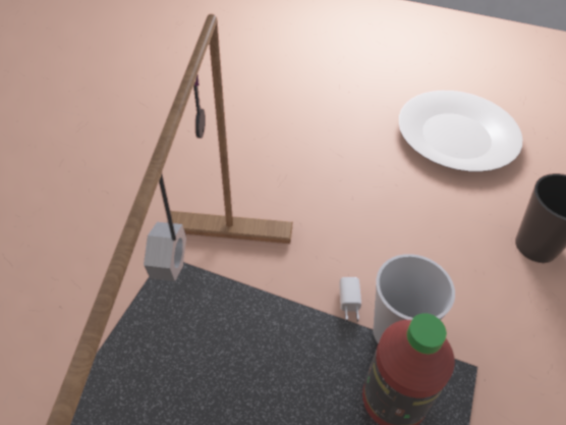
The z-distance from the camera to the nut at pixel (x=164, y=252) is 0.386 m.
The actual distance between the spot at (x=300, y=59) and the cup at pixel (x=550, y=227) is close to 0.528 m.
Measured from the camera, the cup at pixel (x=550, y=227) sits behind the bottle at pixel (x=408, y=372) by 0.160 m.
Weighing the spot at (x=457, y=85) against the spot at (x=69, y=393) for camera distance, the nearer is the spot at (x=69, y=393).
